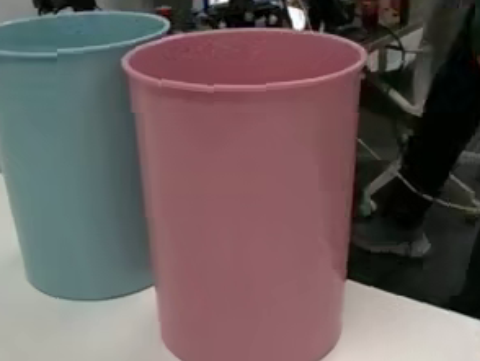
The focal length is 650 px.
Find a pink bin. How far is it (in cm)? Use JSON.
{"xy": [245, 201], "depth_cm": 40.2}
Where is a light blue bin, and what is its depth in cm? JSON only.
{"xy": [67, 167], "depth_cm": 50.8}
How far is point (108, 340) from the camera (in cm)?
51.9
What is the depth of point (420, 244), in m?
2.282
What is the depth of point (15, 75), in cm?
47.2
